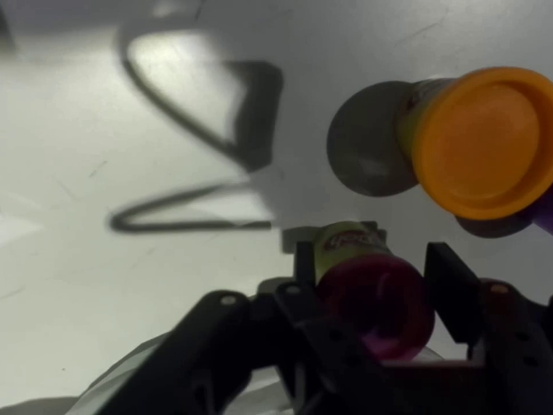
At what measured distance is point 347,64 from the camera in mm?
177

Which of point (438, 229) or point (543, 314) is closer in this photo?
point (543, 314)

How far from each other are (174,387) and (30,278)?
6.35 inches

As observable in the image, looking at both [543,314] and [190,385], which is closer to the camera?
[190,385]

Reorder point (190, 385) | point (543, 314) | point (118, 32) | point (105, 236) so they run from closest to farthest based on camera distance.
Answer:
point (190, 385), point (543, 314), point (118, 32), point (105, 236)

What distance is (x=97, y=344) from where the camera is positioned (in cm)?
23.0

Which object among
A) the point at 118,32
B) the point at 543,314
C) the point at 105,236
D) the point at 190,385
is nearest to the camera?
the point at 190,385

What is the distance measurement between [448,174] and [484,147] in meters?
0.014

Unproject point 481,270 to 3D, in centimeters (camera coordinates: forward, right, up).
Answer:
(21.7, 10.8, -3.3)

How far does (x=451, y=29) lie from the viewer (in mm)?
172

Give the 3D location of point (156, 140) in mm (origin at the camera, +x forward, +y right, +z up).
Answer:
(189, -52, 29)

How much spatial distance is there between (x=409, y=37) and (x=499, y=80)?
0.188ft

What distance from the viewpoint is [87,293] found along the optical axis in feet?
0.714

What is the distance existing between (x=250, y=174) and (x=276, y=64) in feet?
0.162

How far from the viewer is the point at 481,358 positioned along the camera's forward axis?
0.100 metres

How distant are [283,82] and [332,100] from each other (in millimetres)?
22

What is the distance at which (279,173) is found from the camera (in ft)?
0.639

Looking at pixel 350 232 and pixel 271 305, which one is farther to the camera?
pixel 350 232

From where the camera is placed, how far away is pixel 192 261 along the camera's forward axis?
212 millimetres

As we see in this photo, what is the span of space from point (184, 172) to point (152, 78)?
0.042 meters

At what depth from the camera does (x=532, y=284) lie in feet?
0.725

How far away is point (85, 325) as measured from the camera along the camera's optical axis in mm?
225

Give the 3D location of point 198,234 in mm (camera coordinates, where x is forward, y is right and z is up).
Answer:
(206, -38, -13)
